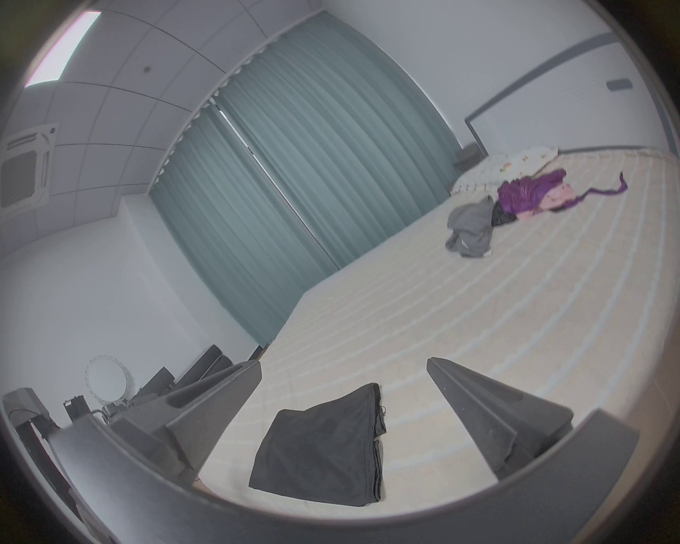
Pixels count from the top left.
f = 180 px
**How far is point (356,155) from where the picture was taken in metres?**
1.48 meters

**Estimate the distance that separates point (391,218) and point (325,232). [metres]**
0.64 meters

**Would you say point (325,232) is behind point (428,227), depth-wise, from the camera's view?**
yep

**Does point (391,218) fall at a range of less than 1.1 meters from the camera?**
nope

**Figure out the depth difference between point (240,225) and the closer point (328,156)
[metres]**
0.34 meters

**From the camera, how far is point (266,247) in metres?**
1.89 meters

